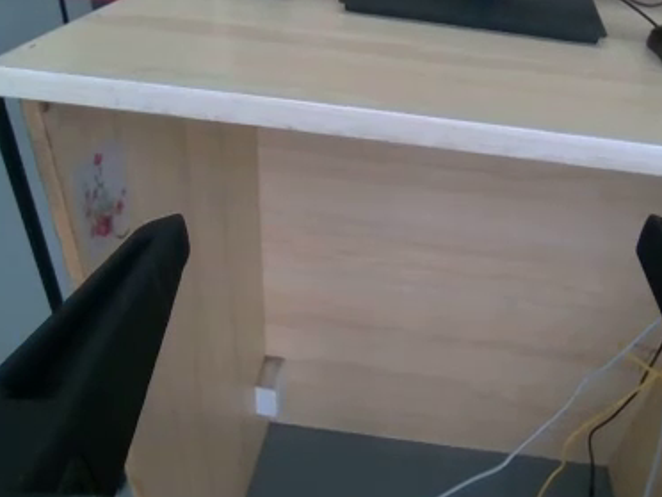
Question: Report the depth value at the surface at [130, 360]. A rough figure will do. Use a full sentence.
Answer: Seen from the camera, the surface at [130, 360] lies at a depth of 103 mm.

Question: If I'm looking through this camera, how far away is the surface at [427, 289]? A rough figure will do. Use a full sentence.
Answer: Seen from the camera, the surface at [427, 289] lies at a depth of 987 mm.

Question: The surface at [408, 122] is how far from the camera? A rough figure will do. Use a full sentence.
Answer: The surface at [408, 122] sits 325 mm from the camera.

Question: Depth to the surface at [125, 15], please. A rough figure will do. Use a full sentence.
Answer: The z-distance from the camera to the surface at [125, 15] is 459 mm.

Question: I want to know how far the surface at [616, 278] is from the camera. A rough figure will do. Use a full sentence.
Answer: The distance from the camera to the surface at [616, 278] is 917 mm.

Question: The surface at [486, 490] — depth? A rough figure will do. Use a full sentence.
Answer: The estimated depth of the surface at [486, 490] from the camera is 1139 mm.

